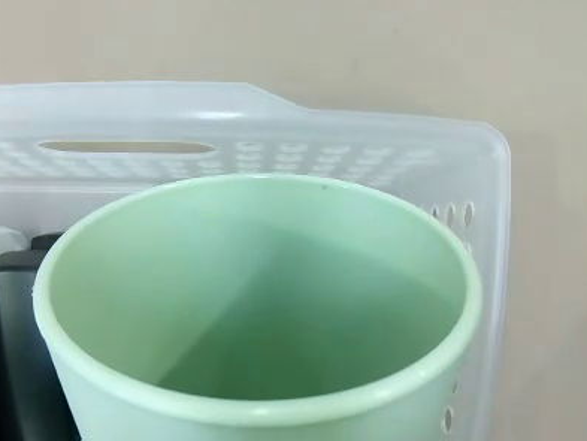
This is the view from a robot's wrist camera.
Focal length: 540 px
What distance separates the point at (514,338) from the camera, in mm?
197 mm.
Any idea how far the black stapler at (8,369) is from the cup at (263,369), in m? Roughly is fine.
0.07 m.
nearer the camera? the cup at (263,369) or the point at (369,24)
The cup at (263,369).
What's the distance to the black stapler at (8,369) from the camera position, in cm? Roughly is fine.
13 cm.
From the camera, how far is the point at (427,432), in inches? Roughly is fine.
3 in.
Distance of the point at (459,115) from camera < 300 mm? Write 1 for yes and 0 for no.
1
